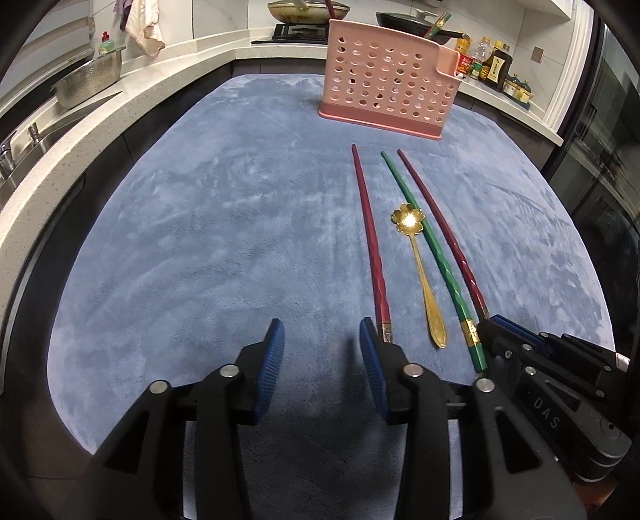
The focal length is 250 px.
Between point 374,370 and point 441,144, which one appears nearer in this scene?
point 374,370

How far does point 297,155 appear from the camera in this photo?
24.3cm

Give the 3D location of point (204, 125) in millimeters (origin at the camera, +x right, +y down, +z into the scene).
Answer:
(-163, -188, 279)

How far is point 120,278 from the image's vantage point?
148 millimetres

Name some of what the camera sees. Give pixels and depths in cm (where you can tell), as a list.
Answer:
- pale speckled kitchen counter (80, 131)
- gold flower-bowled spoon (419, 272): 17.5 cm
- dark red chopstick (370, 243): 18.2 cm
- pink perforated utensil holder (387, 100): 26.9 cm
- blue plush mat (223, 240): 17.5 cm
- green chopstick (441, 261): 17.8 cm

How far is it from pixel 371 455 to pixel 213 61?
2.445 ft

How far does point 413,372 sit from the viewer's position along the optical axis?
71 mm

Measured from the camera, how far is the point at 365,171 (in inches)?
9.31

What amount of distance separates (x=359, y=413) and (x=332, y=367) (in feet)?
0.107

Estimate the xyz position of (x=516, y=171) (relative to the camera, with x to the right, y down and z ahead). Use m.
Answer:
(0.344, -0.154, 0.309)

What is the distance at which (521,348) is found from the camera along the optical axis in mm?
108

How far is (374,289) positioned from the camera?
0.162 metres

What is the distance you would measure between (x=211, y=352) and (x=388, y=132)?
1.077 feet

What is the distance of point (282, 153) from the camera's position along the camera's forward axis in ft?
0.797

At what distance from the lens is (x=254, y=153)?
24.1 centimetres

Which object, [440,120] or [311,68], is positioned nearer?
[440,120]

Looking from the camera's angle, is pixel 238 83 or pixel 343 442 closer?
pixel 343 442

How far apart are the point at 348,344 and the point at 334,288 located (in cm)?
3.9
